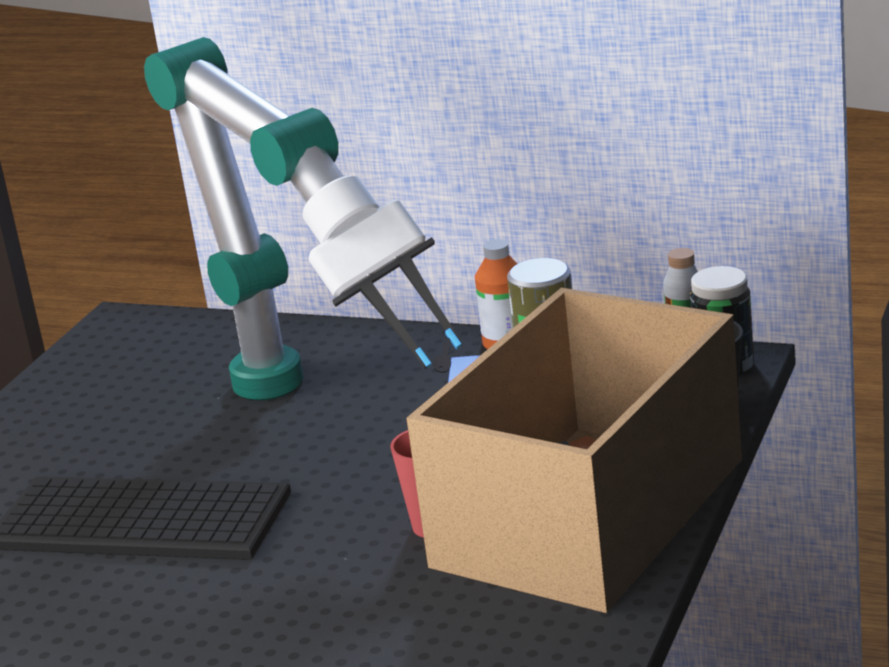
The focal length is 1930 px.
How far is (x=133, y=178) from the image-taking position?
5.086m

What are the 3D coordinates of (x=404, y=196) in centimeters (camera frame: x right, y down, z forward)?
(-5.6, -18.9, 267.5)

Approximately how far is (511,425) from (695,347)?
0.711 ft

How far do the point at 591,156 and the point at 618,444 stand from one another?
2.748 feet

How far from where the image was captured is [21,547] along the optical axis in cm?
203.0

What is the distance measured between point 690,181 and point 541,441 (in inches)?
32.67

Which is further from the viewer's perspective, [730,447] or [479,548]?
[730,447]

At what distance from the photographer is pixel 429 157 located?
2.632 m

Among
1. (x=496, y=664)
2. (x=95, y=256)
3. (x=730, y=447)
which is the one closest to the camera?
(x=496, y=664)

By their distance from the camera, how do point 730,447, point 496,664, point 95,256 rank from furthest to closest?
point 95,256, point 730,447, point 496,664

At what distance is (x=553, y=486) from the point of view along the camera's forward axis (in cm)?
177.4

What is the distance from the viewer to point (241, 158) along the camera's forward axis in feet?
8.996

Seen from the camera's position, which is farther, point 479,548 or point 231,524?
point 231,524

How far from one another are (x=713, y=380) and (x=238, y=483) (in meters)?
0.521

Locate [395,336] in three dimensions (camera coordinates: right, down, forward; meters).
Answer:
(-0.060, 0.003, 2.388)

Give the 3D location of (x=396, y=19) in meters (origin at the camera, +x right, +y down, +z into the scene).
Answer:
(-0.063, -0.414, 2.554)

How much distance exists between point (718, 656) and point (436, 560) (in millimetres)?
1055

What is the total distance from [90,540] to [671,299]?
2.338 feet

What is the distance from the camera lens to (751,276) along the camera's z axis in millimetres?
2539

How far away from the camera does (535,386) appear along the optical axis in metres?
2.023

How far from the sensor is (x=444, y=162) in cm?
262.7

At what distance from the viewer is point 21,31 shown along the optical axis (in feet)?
21.228

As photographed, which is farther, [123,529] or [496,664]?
[123,529]
